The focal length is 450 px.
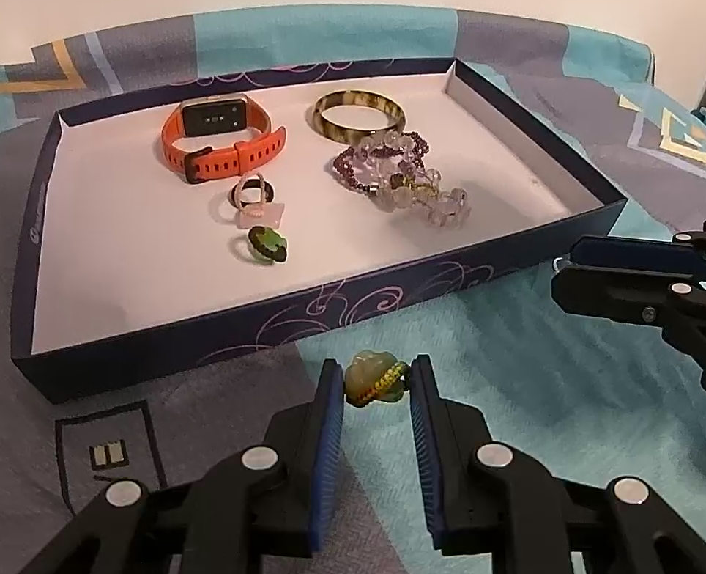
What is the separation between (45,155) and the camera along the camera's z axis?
0.198 metres

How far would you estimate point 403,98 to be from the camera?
31.6cm

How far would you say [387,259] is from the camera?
20.9 cm

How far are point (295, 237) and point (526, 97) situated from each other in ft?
0.861

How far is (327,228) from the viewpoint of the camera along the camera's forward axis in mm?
218

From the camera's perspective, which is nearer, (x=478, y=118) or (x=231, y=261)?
(x=231, y=261)

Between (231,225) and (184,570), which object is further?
(231,225)

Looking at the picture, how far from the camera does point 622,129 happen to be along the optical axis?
0.340 m

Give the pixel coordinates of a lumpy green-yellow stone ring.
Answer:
(373, 379)

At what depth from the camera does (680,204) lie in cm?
27.7

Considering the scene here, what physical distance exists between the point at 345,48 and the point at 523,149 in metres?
0.193

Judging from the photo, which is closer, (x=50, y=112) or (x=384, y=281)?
(x=384, y=281)

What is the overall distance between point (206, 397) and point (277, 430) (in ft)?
0.242

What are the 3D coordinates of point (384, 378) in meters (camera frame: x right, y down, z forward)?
(0.008, 0.025, 0.119)

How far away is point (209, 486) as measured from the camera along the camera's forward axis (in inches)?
2.91

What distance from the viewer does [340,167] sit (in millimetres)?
242

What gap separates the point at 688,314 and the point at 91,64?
0.408 meters

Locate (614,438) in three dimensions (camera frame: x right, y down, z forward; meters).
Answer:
(0.108, 0.065, 0.158)
